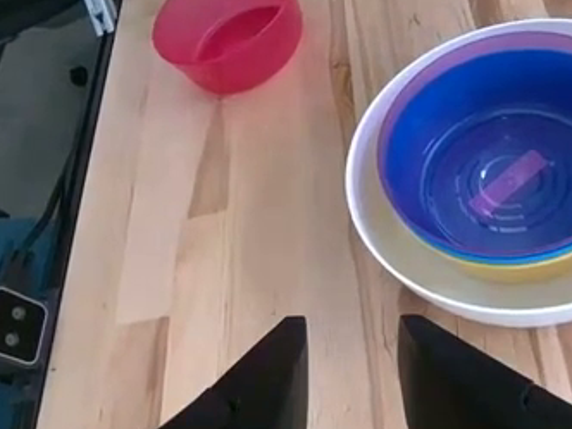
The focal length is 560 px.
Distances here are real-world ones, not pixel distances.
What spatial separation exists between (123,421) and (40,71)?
2381 millimetres

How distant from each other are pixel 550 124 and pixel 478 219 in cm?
6.2

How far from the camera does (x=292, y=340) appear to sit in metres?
0.09

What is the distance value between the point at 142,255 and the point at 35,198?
5.765ft

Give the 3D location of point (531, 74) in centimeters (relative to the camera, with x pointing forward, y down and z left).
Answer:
(27.9, -7.0, -12.3)

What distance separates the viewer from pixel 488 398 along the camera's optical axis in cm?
6.8

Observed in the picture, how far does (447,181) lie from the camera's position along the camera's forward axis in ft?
0.94

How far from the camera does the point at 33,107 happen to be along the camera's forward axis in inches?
89.90

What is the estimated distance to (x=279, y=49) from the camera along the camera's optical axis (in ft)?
1.39

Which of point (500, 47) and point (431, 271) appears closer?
point (431, 271)

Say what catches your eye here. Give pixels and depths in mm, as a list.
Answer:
- blue plastic bowl (522, 162): 278 mm
- yellow plastic bowl (529, 267): 218 mm

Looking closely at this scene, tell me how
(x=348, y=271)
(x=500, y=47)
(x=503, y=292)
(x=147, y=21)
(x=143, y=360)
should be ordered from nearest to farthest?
(x=503, y=292), (x=500, y=47), (x=348, y=271), (x=143, y=360), (x=147, y=21)

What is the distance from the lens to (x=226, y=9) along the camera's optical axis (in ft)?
1.56

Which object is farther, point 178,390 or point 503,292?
point 178,390

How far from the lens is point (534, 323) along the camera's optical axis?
0.762 ft

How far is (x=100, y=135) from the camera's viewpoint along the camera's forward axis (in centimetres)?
48.7

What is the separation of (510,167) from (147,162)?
27.6 cm

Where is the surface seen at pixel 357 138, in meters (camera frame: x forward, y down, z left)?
(0.292, -0.039, -0.037)
